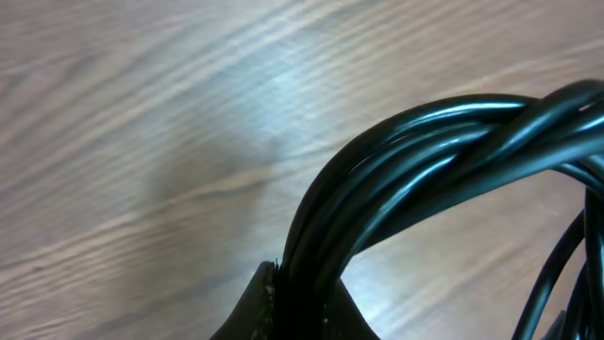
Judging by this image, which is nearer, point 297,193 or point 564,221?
point 297,193

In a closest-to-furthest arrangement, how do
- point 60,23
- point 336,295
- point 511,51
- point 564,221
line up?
point 336,295 < point 60,23 < point 511,51 < point 564,221

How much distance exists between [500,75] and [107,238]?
0.368 metres

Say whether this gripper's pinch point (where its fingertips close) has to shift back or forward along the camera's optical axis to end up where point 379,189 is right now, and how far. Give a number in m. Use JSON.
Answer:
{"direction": "back", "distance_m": 0.018}

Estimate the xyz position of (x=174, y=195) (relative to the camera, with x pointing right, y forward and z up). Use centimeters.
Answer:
(-10.1, 24.0, -2.0)

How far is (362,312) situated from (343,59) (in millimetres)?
224

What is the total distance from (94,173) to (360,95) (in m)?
0.217

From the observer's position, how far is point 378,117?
0.872ft

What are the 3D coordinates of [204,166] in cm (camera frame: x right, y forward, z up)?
(-7.8, 24.2, 0.3)

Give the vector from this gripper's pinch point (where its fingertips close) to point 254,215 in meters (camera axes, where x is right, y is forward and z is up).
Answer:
(-0.039, 0.158, -0.004)

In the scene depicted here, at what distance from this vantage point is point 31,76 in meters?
0.215

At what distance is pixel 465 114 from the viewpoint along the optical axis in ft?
0.253

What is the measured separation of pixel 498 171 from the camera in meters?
0.070

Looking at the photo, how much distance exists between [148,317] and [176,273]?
42mm

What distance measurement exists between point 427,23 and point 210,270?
280 mm

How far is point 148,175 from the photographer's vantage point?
23.5 centimetres

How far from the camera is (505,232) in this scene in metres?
0.301

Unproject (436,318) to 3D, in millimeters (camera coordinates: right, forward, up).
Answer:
(129, 294, -143)

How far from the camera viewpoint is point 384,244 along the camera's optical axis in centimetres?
27.7

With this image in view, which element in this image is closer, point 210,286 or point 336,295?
point 336,295

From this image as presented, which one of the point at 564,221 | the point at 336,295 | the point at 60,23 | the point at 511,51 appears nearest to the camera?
the point at 336,295

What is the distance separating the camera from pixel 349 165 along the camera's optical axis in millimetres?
81

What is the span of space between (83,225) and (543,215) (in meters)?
0.416

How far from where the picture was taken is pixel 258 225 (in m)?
0.254

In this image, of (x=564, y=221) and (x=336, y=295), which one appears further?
(x=564, y=221)

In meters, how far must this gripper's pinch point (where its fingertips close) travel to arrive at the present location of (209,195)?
0.167

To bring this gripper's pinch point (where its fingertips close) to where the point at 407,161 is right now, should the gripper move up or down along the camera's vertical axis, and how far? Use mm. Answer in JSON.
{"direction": "up", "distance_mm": 36}
